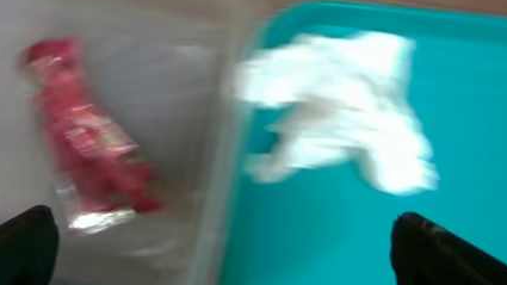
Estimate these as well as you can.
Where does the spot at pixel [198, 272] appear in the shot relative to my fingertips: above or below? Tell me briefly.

The spot at pixel [198, 272] appears below the fingertips in the shot.

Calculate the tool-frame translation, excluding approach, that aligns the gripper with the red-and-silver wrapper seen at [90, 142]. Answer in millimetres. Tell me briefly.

It's 92mm to the left and 75mm down.

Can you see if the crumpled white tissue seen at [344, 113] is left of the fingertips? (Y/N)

N

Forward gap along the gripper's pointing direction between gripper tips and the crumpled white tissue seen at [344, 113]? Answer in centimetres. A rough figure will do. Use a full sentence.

Along the tool axis, the crumpled white tissue seen at [344, 113] sits beyond the tool tip by 14cm.

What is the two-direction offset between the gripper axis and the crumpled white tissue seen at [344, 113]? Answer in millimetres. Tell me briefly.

Go 74mm to the right and 47mm down.

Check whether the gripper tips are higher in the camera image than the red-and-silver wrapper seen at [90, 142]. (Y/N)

N.

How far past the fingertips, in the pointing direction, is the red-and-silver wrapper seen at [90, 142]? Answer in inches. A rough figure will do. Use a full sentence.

The approach depth from the fingertips to the red-and-silver wrapper seen at [90, 142] is about 6in.

